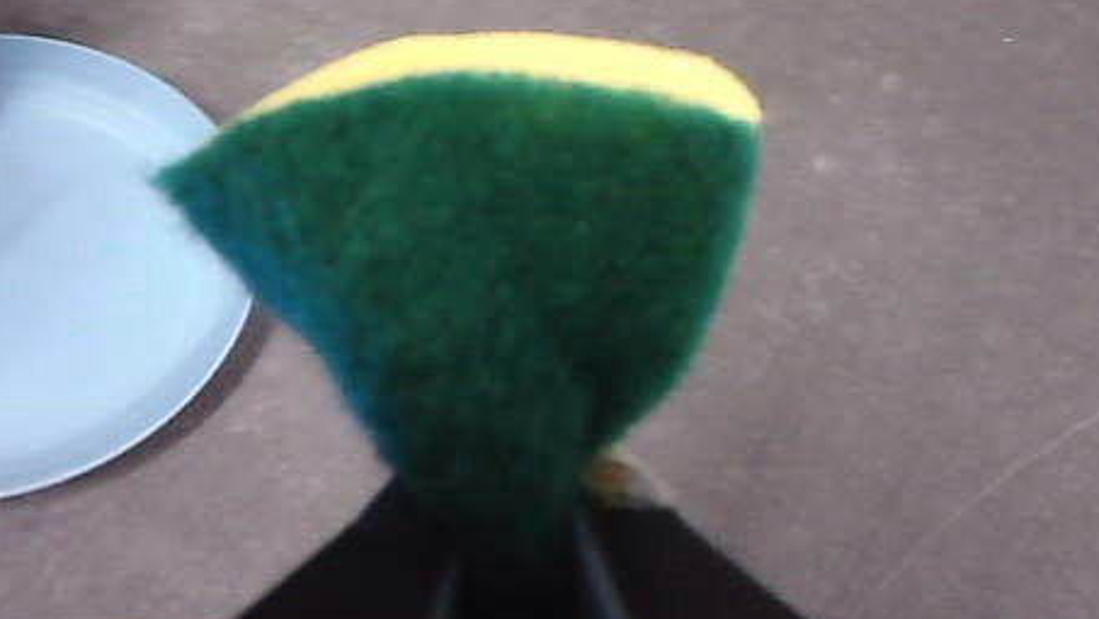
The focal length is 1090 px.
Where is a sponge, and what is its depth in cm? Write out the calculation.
Position in the image: (491, 222)
Endpoints: (338, 381), (722, 68)
Span in pixels = sqrt((722 - 338)^2 + (381 - 68)^2) = 495 px
Real span ≈ 4.6 cm
Distance = focal length * real span / span in pixels = 1090 * 4.6 / 495 = 10.1 cm
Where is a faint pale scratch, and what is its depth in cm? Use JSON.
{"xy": [1054, 445], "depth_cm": 50.7}
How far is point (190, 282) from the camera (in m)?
0.455
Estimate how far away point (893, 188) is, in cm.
57.9
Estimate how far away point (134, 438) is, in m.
0.399
